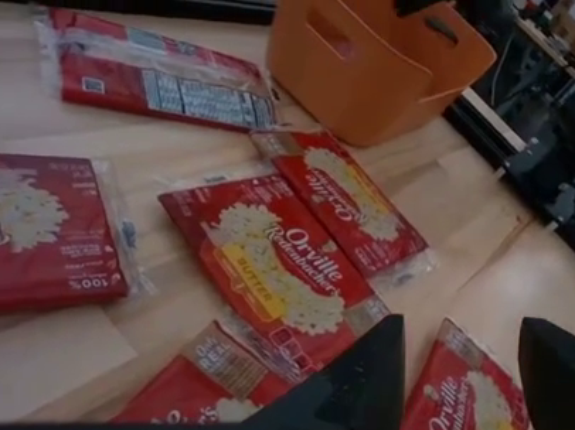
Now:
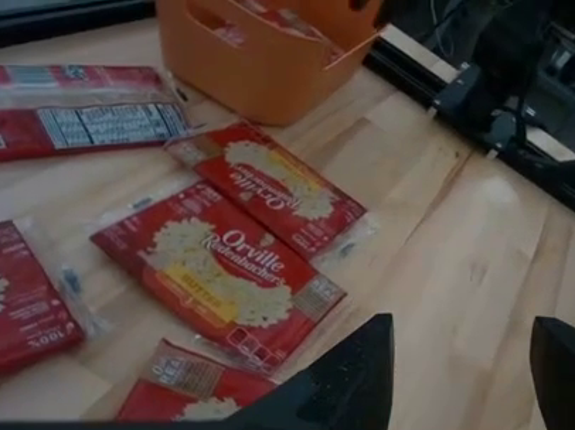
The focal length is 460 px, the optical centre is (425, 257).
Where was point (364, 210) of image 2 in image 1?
[426, 245]
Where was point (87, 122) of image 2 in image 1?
[184, 92]
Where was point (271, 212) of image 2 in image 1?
[338, 221]
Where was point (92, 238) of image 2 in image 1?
[161, 197]
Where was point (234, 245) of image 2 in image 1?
[296, 243]
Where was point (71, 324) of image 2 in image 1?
[118, 276]
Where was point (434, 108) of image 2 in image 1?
[503, 169]
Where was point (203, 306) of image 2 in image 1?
[252, 295]
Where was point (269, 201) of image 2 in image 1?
[338, 211]
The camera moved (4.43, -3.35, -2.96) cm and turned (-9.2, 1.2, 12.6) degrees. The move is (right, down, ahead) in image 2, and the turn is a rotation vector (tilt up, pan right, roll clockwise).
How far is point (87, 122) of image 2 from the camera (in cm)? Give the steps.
Match in image 1: (184, 92)
Lens distortion: small
With the camera's turn undone = (184, 92) rotated by (9.2, -1.2, -12.6) degrees = (114, 65)
Disparity in y = 65 − 122 = -57 px
Pixels from centre = 65 − 257 = -192 px
Depth = (focal length × move down − pixels from centre × move ahead) ÷ disparity = (460 × (-3.35) − (-192) × (-2.96)) ÷ (-57) = (-1541 − 568.32) ÷ (-57) = -2109.32 ÷ (-57) = 37.0 cm
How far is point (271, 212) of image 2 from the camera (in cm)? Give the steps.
Match in image 1: (338, 221)
Lens distortion: small
With the camera's turn undone = (338, 221) rotated by (9.2, -1.2, -12.6) degrees = (312, 167)
Disparity in y = 167 − 212 = -45 px
Pixels from centre = 167 − 257 = -90 px
Depth = (focal length × move down − pixels from centre × move ahead) ÷ disparity = (460 × (-3.35) − (-90) × (-2.96)) ÷ (-45) = (-1541 − 266.4) ÷ (-45) = -1807.4 ÷ (-45) = 40.2 cm
